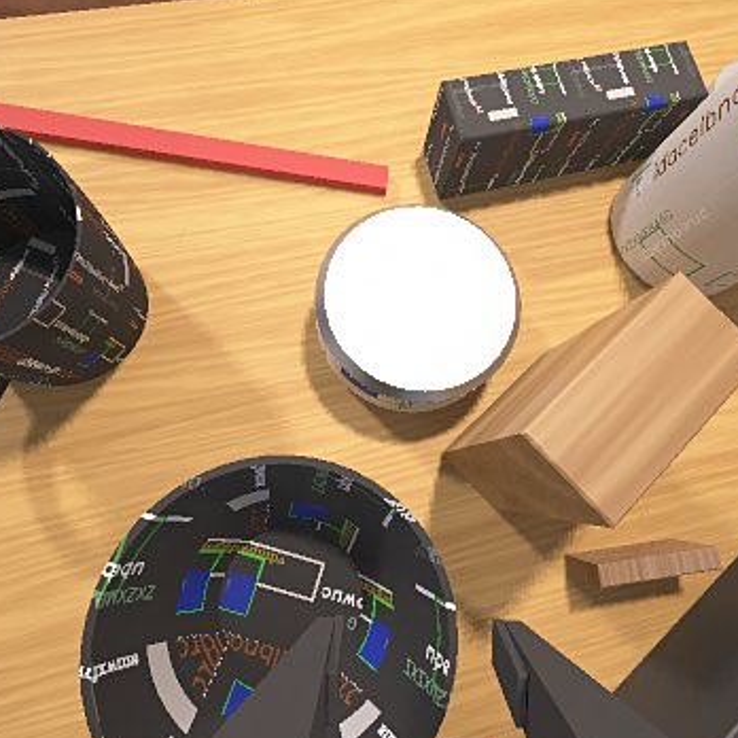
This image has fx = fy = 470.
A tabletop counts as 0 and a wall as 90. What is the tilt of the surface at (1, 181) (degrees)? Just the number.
87
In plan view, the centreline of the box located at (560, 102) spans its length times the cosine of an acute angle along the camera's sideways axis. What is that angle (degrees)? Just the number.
15
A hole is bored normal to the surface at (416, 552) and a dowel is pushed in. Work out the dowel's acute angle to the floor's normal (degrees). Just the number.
68
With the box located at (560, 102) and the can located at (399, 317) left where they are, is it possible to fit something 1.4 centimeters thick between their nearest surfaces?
Yes.
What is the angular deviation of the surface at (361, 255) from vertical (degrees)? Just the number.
90
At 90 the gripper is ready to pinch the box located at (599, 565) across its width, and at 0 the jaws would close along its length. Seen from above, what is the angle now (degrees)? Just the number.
8
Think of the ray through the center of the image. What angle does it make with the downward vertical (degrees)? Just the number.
14
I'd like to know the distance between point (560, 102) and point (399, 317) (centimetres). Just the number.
11.7
